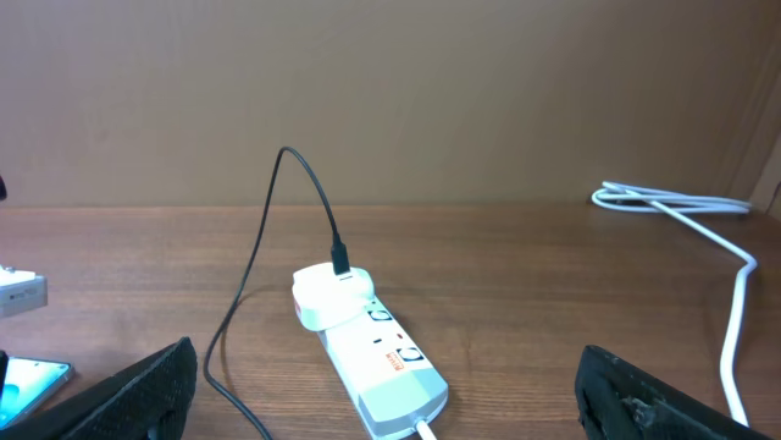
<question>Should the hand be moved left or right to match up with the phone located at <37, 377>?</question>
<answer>left</answer>
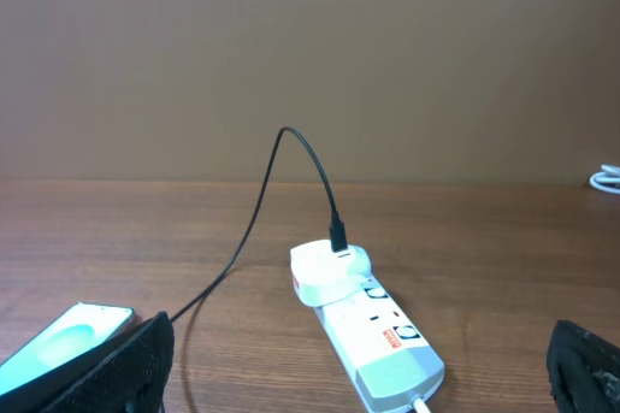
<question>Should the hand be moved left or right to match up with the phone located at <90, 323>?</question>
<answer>left</answer>
